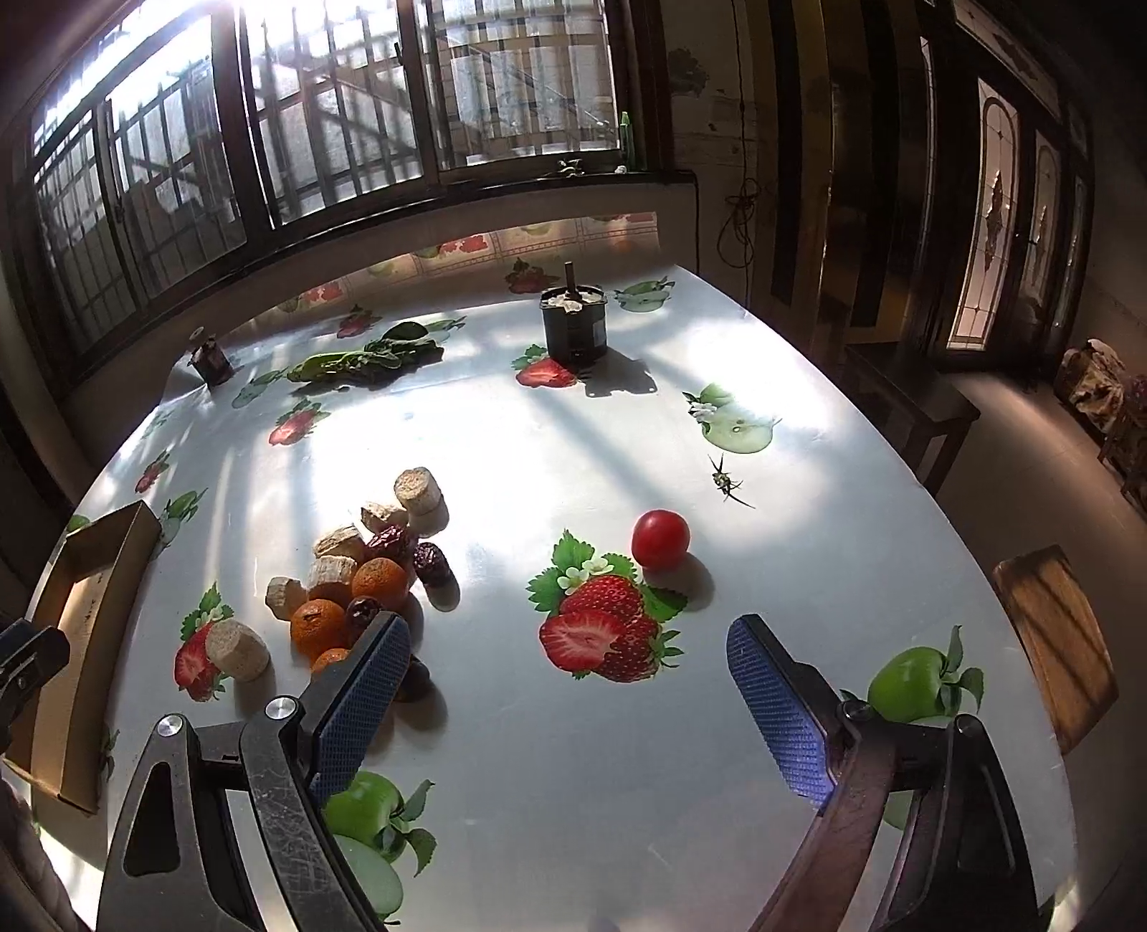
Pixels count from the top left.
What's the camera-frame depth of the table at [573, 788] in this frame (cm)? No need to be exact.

15

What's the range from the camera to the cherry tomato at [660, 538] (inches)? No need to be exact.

8

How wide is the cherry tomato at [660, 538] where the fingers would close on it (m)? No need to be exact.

0.03

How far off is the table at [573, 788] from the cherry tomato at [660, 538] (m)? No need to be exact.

0.12

